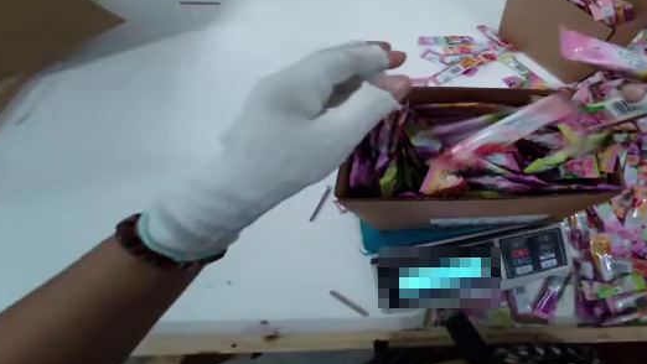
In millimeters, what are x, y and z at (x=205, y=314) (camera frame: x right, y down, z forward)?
(-134, 226, 710)

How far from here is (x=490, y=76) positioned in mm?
712

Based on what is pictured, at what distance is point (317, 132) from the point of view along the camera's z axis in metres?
0.224

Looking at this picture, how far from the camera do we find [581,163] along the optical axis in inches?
12.32

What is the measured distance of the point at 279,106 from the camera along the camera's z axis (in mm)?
231

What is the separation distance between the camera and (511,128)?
0.250 m

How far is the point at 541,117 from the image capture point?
239 millimetres

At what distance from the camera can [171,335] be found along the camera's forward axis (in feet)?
2.342

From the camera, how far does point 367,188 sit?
37.7 cm

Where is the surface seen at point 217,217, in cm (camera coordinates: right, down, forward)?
(-4.6, 2.0, 24.0)

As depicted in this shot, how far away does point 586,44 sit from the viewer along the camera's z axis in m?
0.170

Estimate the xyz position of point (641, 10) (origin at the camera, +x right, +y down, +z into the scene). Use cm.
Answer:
(49.9, -37.5, 47.8)
